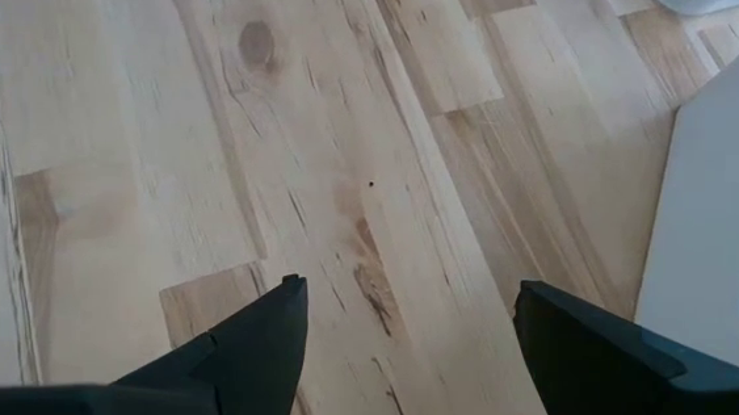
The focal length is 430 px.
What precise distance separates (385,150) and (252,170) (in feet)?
0.197

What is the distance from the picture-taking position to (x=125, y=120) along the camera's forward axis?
0.612 feet

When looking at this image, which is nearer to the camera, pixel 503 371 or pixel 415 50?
pixel 503 371

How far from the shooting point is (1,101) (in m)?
0.183

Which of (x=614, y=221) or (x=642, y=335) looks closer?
(x=642, y=335)

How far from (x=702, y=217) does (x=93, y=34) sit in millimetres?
275

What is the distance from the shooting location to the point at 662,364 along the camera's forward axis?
6.0 centimetres

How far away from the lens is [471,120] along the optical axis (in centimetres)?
20.7

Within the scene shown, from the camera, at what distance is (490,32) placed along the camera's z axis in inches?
8.88

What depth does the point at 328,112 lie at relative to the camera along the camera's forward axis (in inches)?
7.86

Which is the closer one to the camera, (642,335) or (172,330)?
(642,335)

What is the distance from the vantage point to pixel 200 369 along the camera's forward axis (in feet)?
0.197

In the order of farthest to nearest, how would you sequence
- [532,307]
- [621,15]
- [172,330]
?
[621,15] > [172,330] > [532,307]

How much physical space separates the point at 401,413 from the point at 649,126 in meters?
0.189

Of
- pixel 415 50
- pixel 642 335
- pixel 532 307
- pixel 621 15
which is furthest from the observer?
pixel 621 15

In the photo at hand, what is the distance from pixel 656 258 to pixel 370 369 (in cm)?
13.6

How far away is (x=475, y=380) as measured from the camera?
0.169 metres

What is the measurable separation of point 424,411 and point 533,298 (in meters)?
0.094

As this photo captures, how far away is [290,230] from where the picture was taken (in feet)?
0.589

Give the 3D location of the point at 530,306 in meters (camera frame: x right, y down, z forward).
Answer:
(0.036, 0.022, 0.093)

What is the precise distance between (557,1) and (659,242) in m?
0.142

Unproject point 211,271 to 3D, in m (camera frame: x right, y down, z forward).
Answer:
(-0.063, 0.026, 0.171)

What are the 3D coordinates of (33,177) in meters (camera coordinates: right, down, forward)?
(-0.138, -0.012, 0.174)
